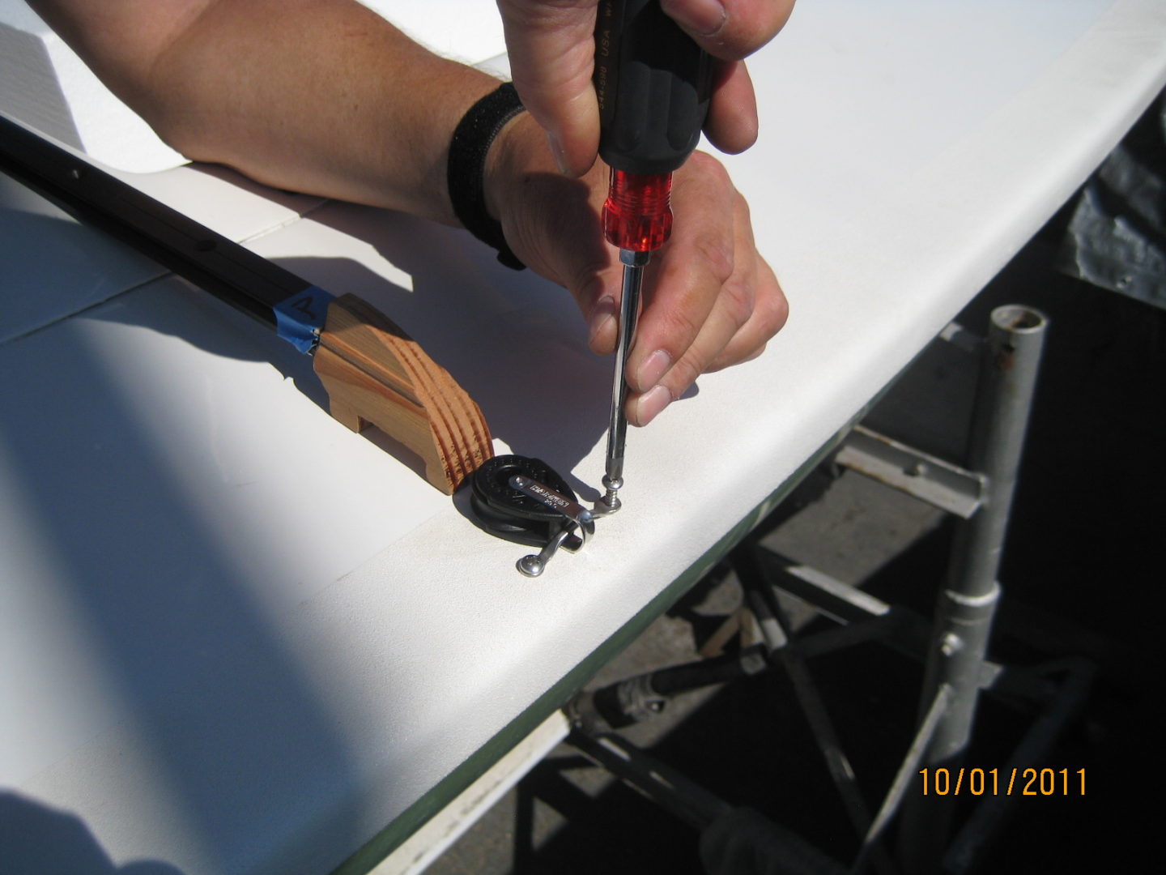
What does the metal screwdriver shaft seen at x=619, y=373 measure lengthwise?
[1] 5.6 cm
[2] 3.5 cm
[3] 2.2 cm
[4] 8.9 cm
[4]
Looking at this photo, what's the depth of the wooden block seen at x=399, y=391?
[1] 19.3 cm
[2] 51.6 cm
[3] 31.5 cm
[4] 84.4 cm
[2]
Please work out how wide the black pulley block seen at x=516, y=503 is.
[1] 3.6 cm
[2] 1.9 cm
[1]
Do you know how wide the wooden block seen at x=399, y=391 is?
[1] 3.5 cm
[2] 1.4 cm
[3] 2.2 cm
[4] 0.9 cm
[1]
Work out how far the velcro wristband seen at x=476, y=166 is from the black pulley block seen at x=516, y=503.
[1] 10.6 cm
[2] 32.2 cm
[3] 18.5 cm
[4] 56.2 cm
[3]
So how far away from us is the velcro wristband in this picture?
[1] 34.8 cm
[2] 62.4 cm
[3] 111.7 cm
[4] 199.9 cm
[2]
